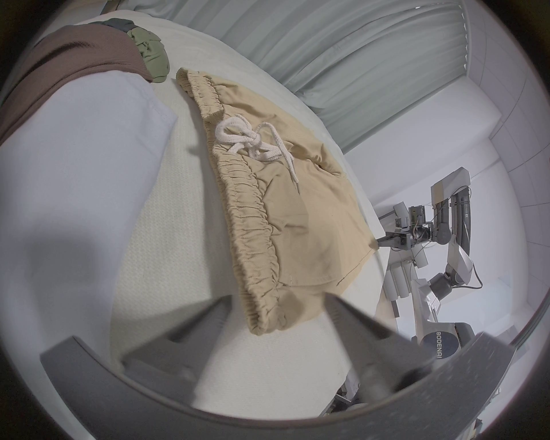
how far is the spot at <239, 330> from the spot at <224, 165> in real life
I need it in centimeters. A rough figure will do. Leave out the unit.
13

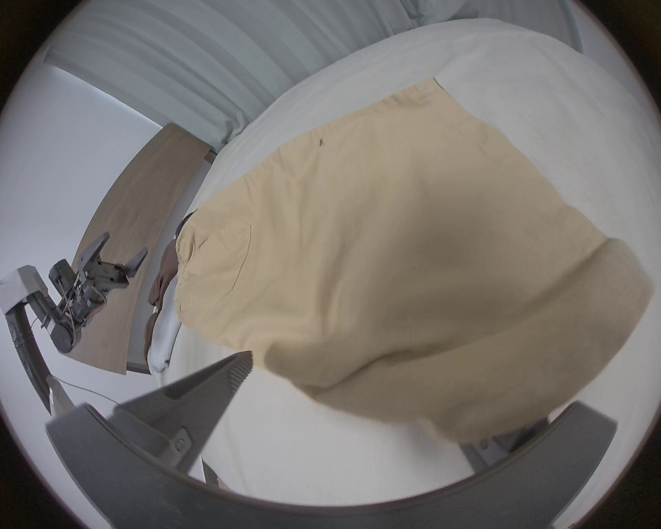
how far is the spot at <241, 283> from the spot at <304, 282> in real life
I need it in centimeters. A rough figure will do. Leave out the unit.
12

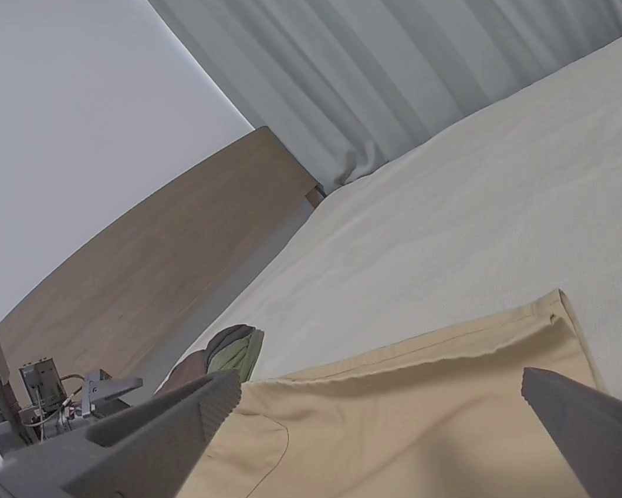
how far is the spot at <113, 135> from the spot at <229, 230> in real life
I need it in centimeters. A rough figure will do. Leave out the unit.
62

